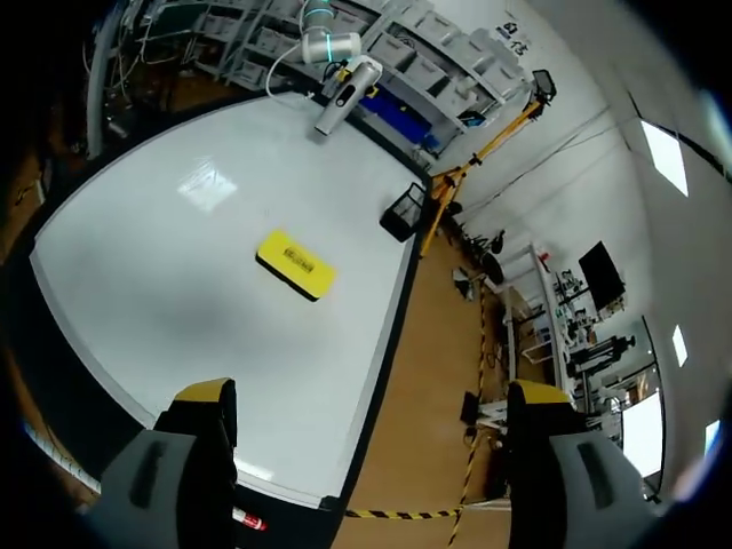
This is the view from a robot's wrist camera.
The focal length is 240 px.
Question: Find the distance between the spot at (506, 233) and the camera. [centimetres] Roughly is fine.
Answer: 269 cm.

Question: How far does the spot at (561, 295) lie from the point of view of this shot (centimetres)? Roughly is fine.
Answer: 203 cm.

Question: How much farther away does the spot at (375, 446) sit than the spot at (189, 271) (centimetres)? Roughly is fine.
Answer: 79 cm.

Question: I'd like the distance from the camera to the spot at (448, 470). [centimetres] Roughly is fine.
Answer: 117 cm.

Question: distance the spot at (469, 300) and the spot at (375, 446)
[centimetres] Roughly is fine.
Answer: 164 cm.

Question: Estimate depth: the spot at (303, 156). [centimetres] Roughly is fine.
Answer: 47 cm.

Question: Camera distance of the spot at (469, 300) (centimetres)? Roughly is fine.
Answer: 221 cm.

